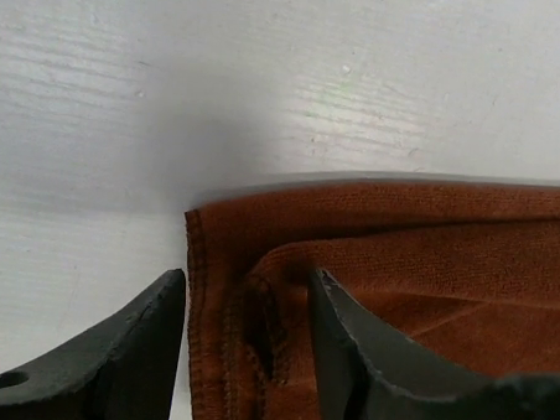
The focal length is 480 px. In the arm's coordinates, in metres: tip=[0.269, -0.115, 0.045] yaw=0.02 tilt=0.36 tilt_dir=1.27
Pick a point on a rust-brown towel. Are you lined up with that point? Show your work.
Rust-brown towel: at (507, 278)
Going straight down, the gripper lands at: (241, 229)
Error right in the image ≈ 0.100 m
Error up in the image ≈ -0.021 m
Image right, in the arm's axes = (cos(yaw), sin(yaw)) = (cos(0.02), sin(0.02)) = (1.000, 0.020)
Image up, in the arm's axes = (-sin(yaw), cos(yaw)) = (-0.020, 1.000)
Move = error right · image right + error up · image up = 0.100 · (1.000, 0.020) + (-0.021) · (-0.020, 1.000) = (0.100, -0.019) m
New position = tip + move = (0.269, -0.115) + (0.100, -0.019) = (0.369, -0.134) m
Length of the move = √(0.100² + (-0.019)²) = 0.102 m
Lined up (within 0.02 m)? 0.102 ≥ 0.02, so no
